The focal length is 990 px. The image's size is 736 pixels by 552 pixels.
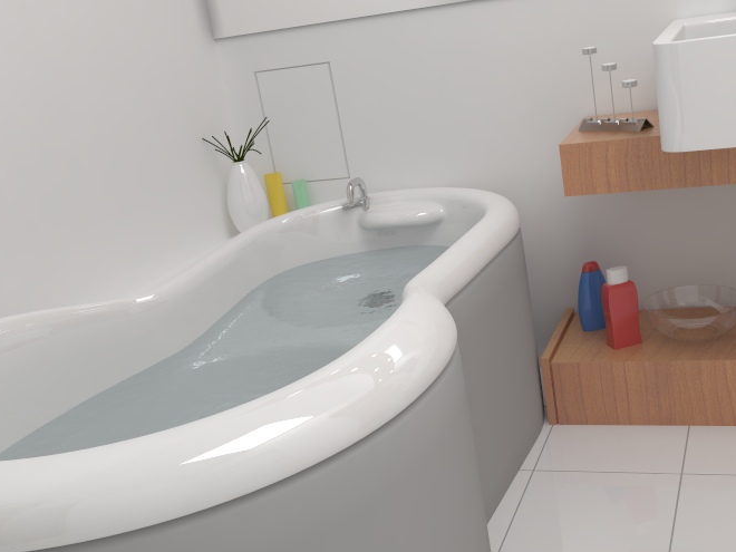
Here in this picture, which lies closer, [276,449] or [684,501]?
[276,449]

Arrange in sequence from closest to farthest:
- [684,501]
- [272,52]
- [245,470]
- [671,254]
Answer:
[245,470] < [684,501] < [671,254] < [272,52]

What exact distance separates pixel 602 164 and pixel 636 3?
48cm

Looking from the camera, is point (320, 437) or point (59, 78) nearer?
point (320, 437)

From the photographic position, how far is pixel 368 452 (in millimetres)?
1258

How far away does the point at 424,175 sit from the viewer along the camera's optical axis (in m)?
2.77

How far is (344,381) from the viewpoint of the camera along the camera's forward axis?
1270mm

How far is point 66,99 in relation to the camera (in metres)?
2.27

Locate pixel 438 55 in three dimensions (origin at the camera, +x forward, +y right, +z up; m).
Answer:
(2.64, 0.19, 0.59)

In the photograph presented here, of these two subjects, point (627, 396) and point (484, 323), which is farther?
point (627, 396)

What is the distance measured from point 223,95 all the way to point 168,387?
1192 mm

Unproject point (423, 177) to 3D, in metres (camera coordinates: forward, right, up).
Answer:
(2.77, 0.16, 0.28)

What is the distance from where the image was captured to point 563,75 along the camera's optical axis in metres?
2.54

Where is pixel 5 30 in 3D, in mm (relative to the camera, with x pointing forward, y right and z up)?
(2108, -759, 514)

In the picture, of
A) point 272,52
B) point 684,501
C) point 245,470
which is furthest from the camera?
point 272,52

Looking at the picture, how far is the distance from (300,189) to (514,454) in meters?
1.06

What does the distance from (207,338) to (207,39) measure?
1.02 meters

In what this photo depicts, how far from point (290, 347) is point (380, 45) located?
1011mm

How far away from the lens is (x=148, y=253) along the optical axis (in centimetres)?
253

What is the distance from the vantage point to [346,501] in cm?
124

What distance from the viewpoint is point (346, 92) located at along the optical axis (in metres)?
2.77

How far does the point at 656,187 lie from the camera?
86.1 inches

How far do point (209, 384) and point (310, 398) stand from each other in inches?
29.2
